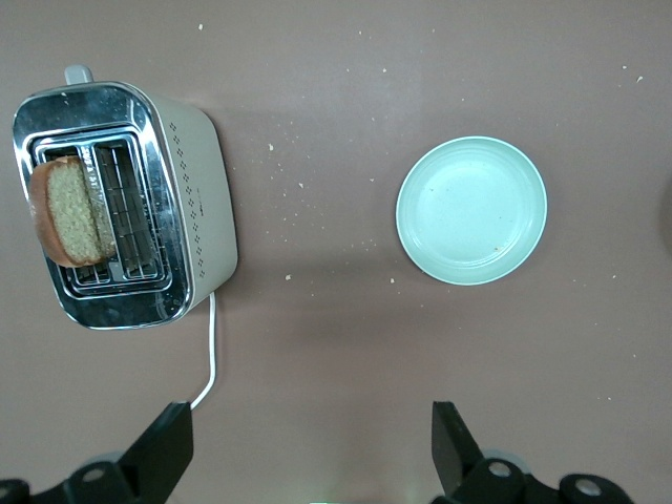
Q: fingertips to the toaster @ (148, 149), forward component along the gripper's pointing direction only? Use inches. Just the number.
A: 9.3
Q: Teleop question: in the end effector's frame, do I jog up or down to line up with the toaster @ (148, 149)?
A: up
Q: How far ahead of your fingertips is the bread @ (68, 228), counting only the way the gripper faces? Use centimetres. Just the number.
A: 21.9
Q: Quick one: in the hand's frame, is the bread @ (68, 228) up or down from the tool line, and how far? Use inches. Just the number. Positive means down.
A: -2.7
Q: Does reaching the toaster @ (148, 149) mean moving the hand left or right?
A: left
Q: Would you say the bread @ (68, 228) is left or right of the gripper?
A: left
